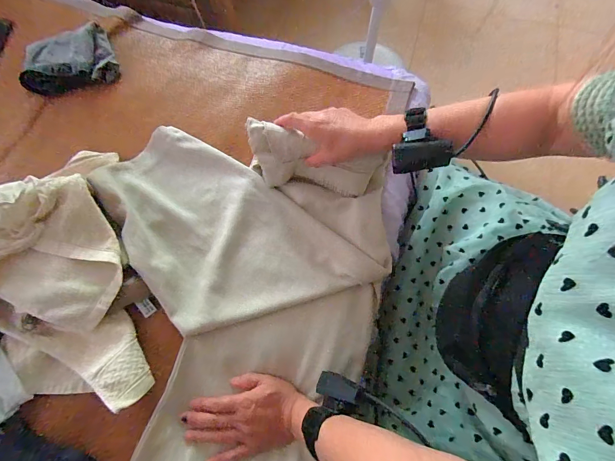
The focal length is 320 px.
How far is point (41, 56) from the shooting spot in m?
0.64

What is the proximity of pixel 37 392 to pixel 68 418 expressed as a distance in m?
0.06

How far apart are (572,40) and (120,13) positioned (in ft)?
5.98

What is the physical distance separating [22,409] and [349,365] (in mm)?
469

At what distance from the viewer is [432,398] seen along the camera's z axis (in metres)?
0.51

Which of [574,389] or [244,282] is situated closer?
[574,389]

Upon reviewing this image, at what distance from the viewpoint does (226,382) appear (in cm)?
48.0

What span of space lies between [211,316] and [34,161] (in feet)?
1.50

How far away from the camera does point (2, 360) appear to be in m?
0.47

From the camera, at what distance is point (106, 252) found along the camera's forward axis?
1.578 ft

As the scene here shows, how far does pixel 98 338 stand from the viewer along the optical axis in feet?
1.54

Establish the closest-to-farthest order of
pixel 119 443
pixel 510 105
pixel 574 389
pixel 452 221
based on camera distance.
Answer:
pixel 574 389 < pixel 510 105 < pixel 119 443 < pixel 452 221

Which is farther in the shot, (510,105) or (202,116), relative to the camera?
(202,116)

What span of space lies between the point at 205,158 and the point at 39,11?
56.8 cm

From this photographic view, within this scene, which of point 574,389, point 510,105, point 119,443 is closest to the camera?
point 574,389

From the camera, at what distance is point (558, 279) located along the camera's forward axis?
0.25m

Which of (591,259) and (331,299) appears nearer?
(591,259)

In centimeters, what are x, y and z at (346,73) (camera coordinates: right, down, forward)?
(8.1, -32.6, 67.2)

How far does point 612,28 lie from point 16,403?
2275 millimetres

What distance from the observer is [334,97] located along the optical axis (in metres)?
0.65

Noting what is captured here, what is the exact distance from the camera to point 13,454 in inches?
16.51

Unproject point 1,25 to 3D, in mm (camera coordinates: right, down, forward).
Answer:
(-671, -448, 707)

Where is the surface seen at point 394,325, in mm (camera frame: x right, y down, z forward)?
(164, 178, 607)
